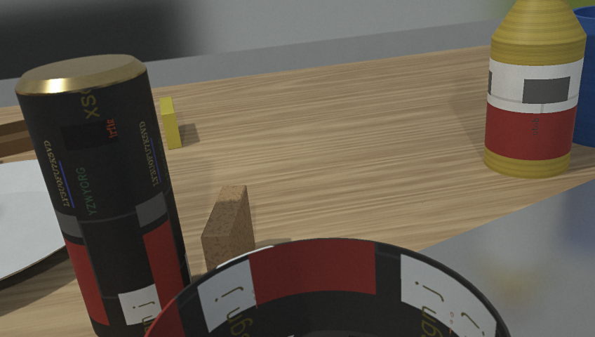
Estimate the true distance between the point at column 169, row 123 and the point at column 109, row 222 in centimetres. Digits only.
27.9
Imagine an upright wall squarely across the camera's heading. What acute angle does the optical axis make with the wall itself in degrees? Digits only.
66
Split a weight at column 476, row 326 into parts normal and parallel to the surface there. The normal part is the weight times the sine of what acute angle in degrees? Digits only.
3
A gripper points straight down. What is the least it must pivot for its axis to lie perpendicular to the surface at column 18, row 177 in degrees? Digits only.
26
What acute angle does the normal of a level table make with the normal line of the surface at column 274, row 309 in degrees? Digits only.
84
